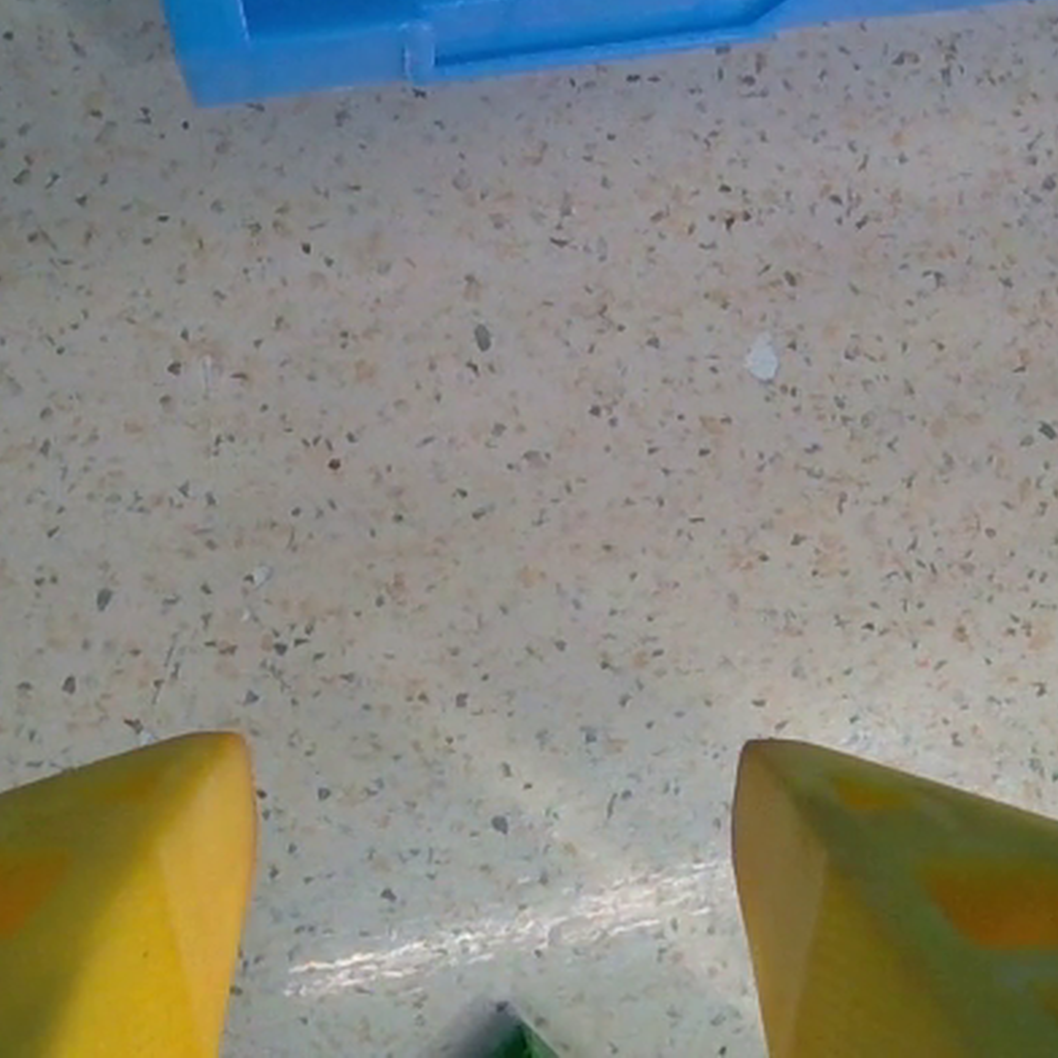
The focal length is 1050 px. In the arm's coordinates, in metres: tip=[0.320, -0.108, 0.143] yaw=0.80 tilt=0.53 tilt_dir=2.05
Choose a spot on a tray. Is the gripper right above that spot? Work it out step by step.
Tray: pixel (506, 6)
Spot straight below the gripper: (382, 586)
Gap right in the image ≈ 0.016 m
Gap up in the image ≈ 0.103 m
Image right, in the arm's axes = (cos(yaw), sin(yaw)) = (cos(0.80), sin(0.80)) = (0.697, 0.717)
Image up, in the arm's axes = (-sin(yaw), cos(yaw)) = (-0.717, 0.697)
Move = gap right × image right + gap up × image up = 0.016 × (0.697, 0.717) + 0.103 × (-0.717, 0.697) = (-0.063, 0.083) m
Target = tip + move = (0.320, -0.108) + (-0.063, 0.083) = (0.257, -0.025) m
Distance to move = √((-0.063)² + 0.083²) = 0.104 m
Lined up (within 0.02 m)? 0.104 ≥ 0.02, so no
